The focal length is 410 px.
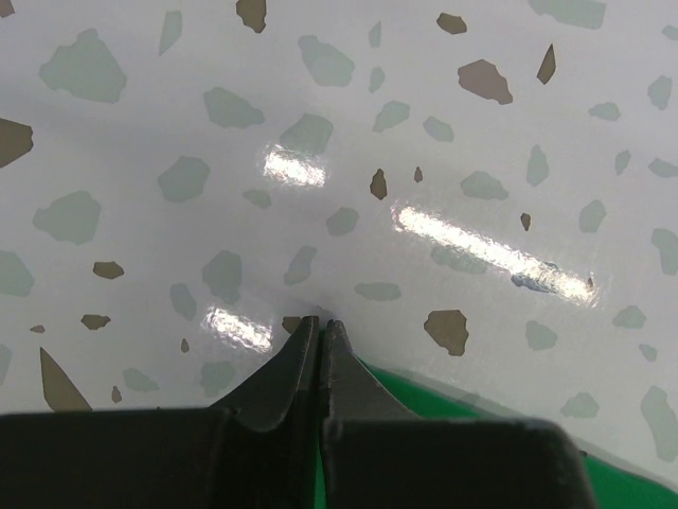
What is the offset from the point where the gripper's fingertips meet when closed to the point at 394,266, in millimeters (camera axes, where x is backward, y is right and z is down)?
(0, 26, -21)

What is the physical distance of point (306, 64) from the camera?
0.459 ft

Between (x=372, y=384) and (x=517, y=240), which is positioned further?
(x=517, y=240)

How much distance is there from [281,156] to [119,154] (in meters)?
0.057

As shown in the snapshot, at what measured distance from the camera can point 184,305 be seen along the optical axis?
15.0 cm

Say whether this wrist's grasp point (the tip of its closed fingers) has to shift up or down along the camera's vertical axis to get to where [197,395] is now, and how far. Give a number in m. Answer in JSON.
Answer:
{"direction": "down", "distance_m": 0.027}

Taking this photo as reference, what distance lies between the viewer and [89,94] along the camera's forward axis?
141 millimetres

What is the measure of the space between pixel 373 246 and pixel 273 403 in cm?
8.2

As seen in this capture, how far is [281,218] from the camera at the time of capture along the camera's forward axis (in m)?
0.146

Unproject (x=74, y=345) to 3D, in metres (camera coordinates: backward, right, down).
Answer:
(-0.152, -0.101, 0.032)

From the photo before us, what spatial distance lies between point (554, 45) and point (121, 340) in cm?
18.6

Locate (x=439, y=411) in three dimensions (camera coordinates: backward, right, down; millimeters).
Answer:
(-152, 34, 57)

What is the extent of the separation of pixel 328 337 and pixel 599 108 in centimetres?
12.1

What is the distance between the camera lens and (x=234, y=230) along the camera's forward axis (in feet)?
0.482

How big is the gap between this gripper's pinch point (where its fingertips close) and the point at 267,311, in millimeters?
21

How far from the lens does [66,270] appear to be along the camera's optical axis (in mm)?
149

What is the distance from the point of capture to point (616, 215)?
5.77 inches

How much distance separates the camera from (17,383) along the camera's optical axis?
0.505 ft

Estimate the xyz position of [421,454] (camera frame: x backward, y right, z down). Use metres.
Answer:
(-0.032, 0.006, 0.015)

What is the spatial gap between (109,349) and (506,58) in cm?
17.6

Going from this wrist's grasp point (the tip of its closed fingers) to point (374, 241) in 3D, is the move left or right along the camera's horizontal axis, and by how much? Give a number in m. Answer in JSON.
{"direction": "right", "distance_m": 0.018}

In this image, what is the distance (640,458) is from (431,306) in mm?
103

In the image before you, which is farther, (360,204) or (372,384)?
(360,204)

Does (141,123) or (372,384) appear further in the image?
(141,123)

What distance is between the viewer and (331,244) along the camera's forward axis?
14.8 centimetres
